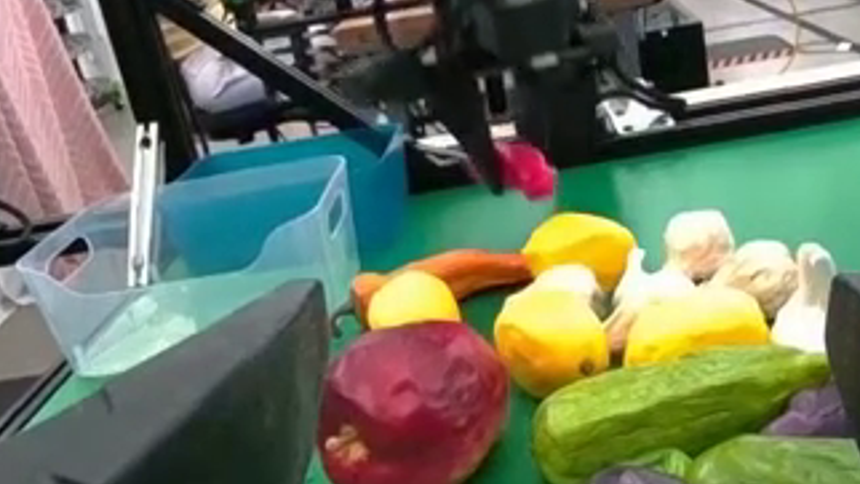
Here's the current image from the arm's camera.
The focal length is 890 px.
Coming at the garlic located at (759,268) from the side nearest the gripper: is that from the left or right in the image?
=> Left
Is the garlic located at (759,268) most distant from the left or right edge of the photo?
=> Left
